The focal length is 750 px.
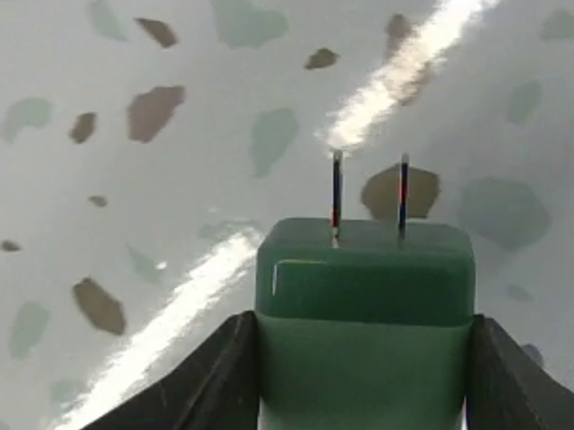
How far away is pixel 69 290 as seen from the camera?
0.232 metres

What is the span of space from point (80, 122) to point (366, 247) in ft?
0.385

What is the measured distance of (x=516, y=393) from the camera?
0.322 feet

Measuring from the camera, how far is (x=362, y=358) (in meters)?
0.137

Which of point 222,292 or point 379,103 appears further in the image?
point 222,292

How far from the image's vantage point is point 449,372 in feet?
0.444

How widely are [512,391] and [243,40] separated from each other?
0.133 meters

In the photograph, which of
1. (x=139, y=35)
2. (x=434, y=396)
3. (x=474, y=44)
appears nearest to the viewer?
(x=434, y=396)

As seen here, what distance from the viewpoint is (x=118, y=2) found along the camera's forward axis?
0.214 meters

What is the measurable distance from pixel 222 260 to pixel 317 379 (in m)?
0.081

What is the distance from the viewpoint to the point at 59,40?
221 mm

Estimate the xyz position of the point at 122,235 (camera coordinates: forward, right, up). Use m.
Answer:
(0.224, -0.048, -0.006)

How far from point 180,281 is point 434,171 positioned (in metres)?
0.080

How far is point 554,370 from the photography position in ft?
0.624

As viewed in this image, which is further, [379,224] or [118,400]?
[118,400]

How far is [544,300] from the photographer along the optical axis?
0.618 ft

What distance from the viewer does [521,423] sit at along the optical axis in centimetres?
8.9

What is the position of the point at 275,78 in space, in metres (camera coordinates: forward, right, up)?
(0.203, -0.003, 0.036)

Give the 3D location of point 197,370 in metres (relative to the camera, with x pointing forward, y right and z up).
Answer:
(0.113, -0.013, -0.023)

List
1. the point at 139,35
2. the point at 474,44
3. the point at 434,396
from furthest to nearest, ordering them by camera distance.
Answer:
1. the point at 139,35
2. the point at 474,44
3. the point at 434,396

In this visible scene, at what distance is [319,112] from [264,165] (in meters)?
0.021

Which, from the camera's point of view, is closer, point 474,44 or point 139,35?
point 474,44

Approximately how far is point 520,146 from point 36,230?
144mm
